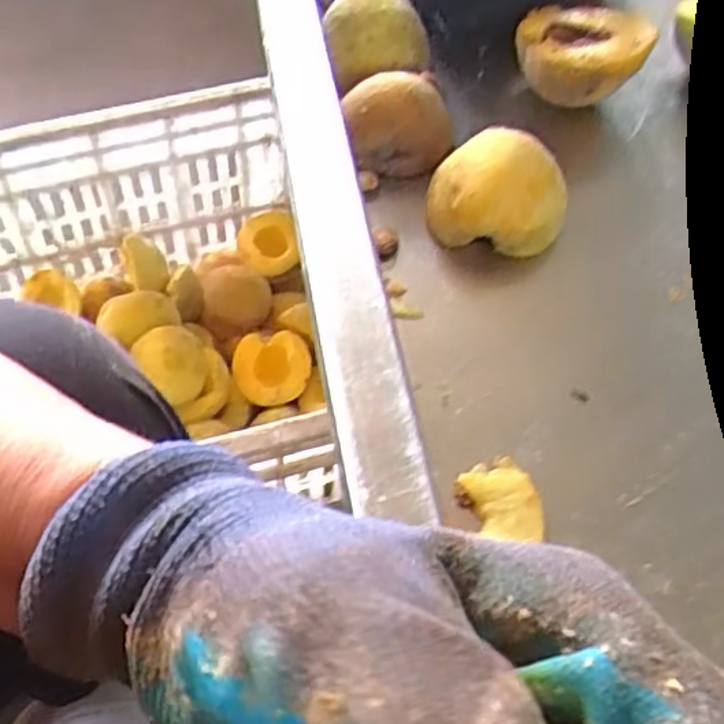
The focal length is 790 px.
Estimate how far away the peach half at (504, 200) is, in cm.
36.7
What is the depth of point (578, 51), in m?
0.402
